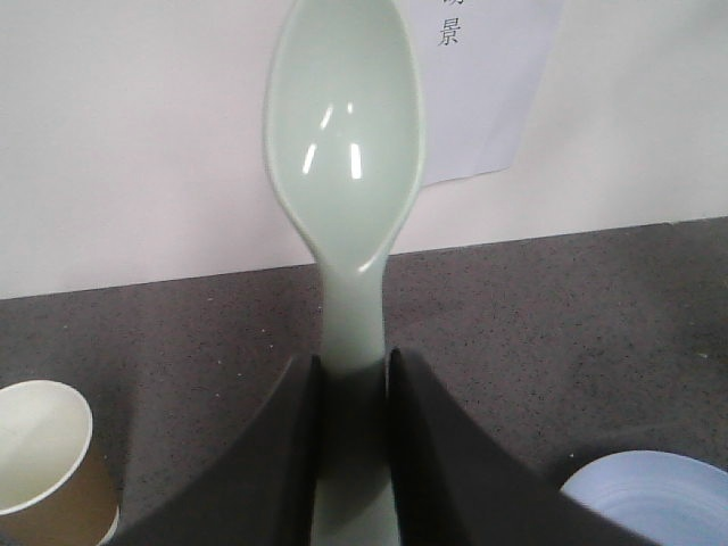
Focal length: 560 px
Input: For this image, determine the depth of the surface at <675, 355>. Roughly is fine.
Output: Looking through the camera, the surface at <675, 355> is about 57 centimetres away.
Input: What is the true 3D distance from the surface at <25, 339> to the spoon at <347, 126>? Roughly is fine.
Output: As the crow flies, the surface at <25, 339> to the spoon at <347, 126> is 56 centimetres.
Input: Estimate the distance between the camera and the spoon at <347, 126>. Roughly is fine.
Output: In this image, the depth of the spoon at <347, 126> is roughly 12 centimetres.
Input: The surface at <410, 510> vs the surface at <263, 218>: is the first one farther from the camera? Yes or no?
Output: no
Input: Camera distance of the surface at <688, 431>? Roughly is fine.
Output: The camera is separated from the surface at <688, 431> by 51 centimetres.
